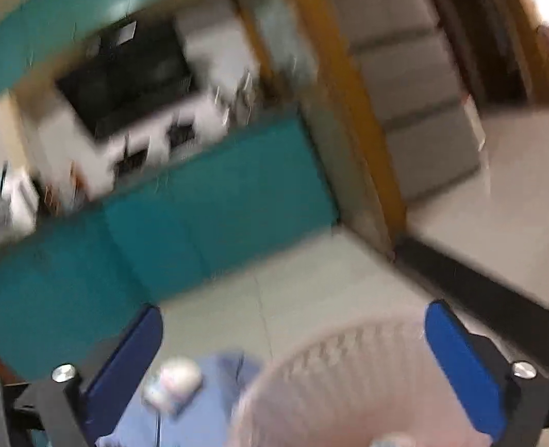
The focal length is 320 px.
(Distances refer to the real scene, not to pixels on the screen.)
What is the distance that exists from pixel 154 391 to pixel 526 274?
46.37 inches

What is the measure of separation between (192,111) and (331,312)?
1591mm

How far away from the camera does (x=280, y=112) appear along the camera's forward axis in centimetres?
170.0

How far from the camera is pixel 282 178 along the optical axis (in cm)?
179.2

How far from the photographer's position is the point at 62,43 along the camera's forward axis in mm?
1454

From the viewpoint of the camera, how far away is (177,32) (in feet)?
5.51

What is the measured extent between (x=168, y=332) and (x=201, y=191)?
796 mm

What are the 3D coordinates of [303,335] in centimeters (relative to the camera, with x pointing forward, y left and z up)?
(115.6, -10.6, -42.5)

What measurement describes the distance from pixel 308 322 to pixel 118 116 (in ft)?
5.97

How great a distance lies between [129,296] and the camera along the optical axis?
5.219 ft

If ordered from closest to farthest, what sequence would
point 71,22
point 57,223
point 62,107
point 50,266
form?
point 50,266, point 57,223, point 71,22, point 62,107

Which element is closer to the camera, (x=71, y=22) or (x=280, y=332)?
(x=280, y=332)

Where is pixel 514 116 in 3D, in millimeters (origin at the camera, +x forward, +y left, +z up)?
(2613, -2617, 1174)

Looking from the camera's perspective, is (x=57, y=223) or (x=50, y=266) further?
(x=57, y=223)

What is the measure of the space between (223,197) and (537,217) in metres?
1.65

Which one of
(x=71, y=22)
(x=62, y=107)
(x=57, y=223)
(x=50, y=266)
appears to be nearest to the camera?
(x=50, y=266)

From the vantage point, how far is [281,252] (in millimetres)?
1896

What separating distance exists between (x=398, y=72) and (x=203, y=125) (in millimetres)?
1288

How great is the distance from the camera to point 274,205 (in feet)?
5.98

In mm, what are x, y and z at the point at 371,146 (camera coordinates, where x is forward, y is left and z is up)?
(1243, -400, 316)

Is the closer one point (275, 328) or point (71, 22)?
point (275, 328)

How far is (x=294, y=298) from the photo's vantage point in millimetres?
1423

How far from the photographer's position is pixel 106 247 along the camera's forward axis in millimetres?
1567
